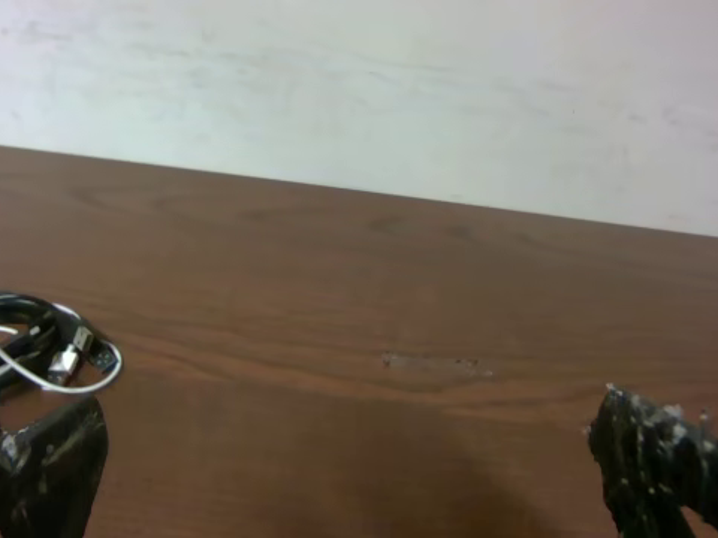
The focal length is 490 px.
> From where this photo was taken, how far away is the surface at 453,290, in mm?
roughly 447 millimeters
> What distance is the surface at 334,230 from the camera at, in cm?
roughly 51.6 centimeters
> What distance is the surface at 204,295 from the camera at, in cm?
roughly 39.5 centimeters
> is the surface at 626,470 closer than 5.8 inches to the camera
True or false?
true
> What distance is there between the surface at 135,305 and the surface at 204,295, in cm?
roughly 5.3 centimeters
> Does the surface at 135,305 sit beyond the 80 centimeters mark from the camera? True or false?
false
